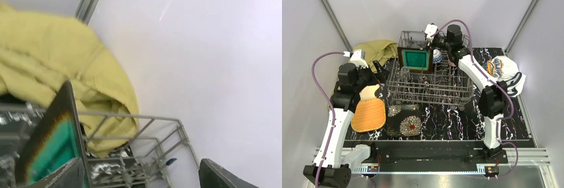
How far away does the rack at [147, 168] sit from the point where this was shot? Tell me briefly.
It's roughly 21.2in from the lens.
Would lining up on the rack at [147, 168] mean heading right? Yes or no?
Yes
